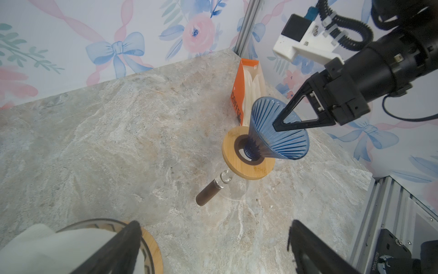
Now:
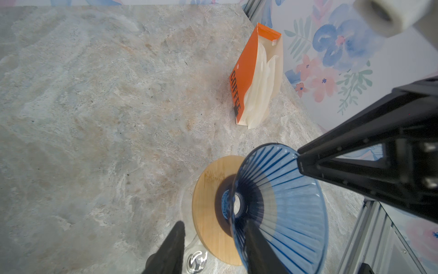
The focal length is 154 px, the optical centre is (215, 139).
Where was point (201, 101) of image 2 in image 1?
[212, 116]
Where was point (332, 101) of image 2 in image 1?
hidden
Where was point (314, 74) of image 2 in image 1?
[298, 81]
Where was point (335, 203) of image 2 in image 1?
[341, 179]
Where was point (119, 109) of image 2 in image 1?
[160, 129]
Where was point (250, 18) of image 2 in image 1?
[239, 55]
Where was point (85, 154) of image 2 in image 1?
[144, 157]
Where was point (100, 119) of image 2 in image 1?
[150, 136]
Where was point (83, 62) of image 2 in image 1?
[137, 105]
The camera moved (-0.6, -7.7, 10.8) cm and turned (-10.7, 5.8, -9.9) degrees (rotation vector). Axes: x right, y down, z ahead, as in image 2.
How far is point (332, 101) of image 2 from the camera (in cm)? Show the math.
Same point in image 1: hidden, so can't triangulate
Estimated depth: about 47.9 cm
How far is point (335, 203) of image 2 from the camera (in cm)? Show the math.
Same point in image 1: (341, 179)
Lens distortion: small, but non-square pixels can throw off triangulation
Estimated depth: about 40.5 cm
